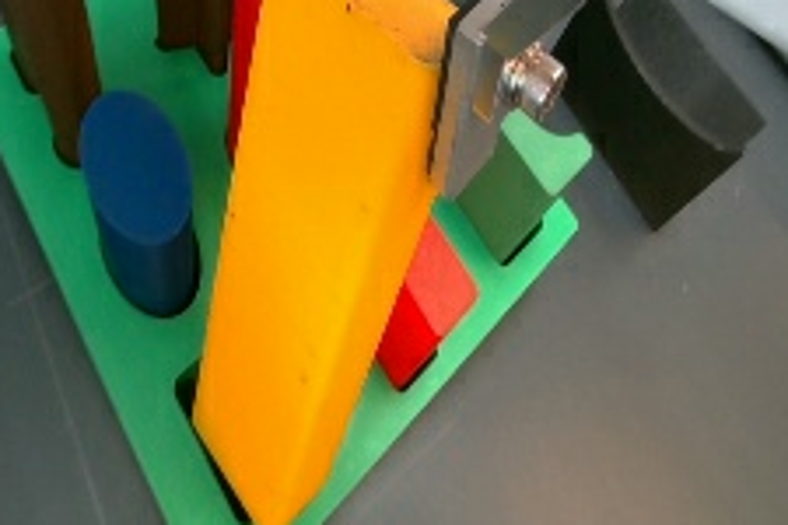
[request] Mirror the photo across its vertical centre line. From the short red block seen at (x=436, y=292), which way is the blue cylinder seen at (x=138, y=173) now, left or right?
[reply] right
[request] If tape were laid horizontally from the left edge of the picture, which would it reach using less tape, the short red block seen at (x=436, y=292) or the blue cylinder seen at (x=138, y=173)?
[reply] the blue cylinder
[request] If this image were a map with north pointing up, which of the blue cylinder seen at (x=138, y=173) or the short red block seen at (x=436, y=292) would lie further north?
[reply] the blue cylinder
